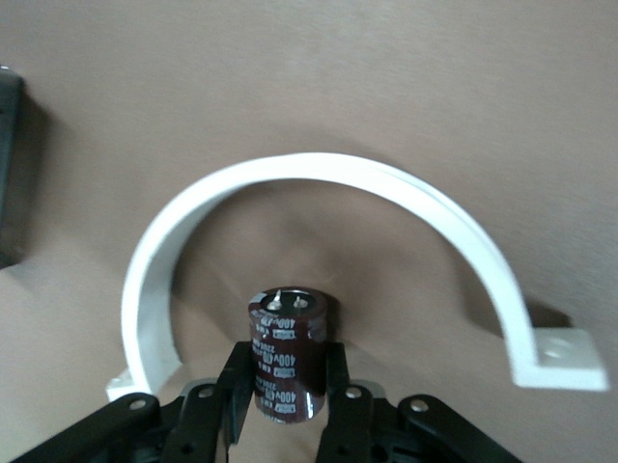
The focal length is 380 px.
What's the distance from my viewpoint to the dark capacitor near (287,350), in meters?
The dark capacitor near (287,350) lies at roughly 0.13 m from the camera.
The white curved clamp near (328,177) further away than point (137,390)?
No.
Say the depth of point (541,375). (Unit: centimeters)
From the lens, point (541,375) is about 12 cm away.
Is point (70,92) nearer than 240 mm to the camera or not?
Yes.
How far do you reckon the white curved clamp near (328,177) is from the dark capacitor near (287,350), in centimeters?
From the white curved clamp near (328,177) to the dark capacitor near (287,350) it is 6 cm.
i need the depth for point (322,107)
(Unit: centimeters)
The distance from the camera to point (322,107) is 14 cm.
